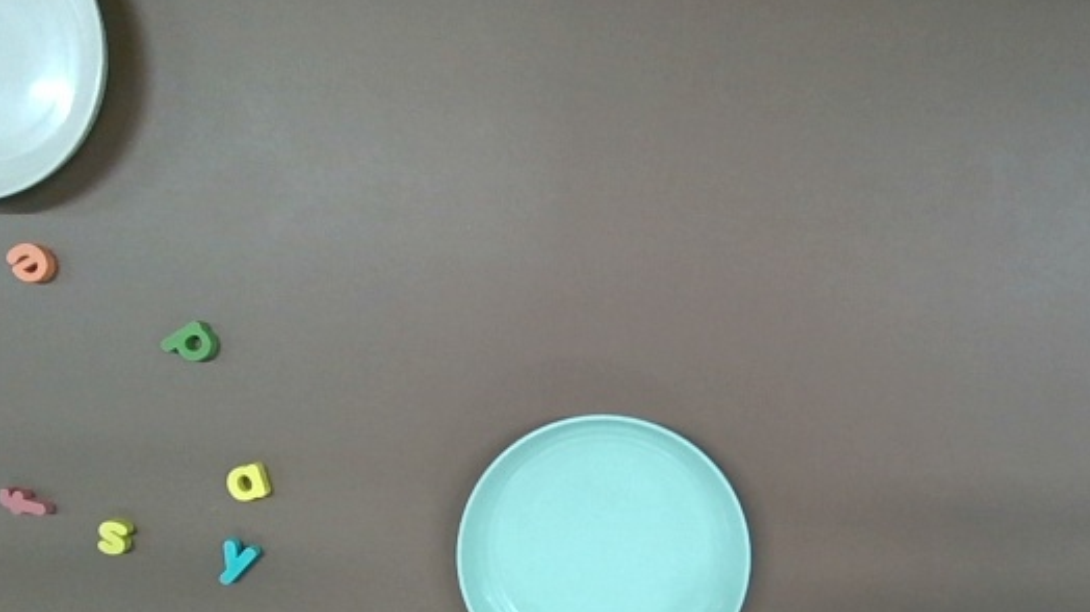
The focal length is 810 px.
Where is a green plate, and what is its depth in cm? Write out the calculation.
Pixel: (606, 546)
Endpoints: (458, 556), (749, 556)
Size in the image = 749 - 458 = 291 px
Actual size ~ 19.9 cm
Depth = focal length * actual size / size in the image = 810 * 19.9 / 291 = 55.4 cm
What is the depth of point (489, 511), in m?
0.553
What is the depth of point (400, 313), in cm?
54.5
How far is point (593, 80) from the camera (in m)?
0.519
